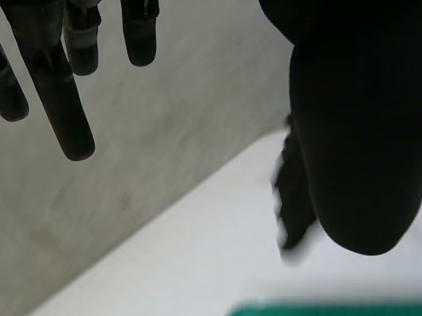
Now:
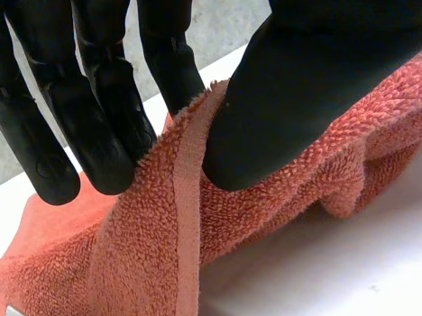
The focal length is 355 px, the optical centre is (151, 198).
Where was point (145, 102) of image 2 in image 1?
[140, 231]
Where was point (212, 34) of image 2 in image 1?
[201, 153]
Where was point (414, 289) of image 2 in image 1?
out of view
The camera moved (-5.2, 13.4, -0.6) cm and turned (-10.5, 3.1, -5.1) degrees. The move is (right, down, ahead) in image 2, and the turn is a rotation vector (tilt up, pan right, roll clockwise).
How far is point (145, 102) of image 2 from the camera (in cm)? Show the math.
Match in image 1: (140, 231)
Lens distortion: small
With the camera's turn undone = (140, 231) rotated by (10.5, -3.1, 5.1) degrees = (121, 164)
Parallax in y = 164 − 102 = 62 px
Pixels from centre = 164 − 198 = -34 px
Depth = (focal length × move down − pixels from centre × move ahead) ÷ parallax = (355 × 13.4 − (-34) × (-0.6)) ÷ 62 = (4757 − 20.4) ÷ 62 = 4736.6 ÷ 62 = 76.4 cm
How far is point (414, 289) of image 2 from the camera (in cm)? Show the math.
Match in image 1: out of view, so can't triangulate
Depth by eye ≈ 14.7 cm
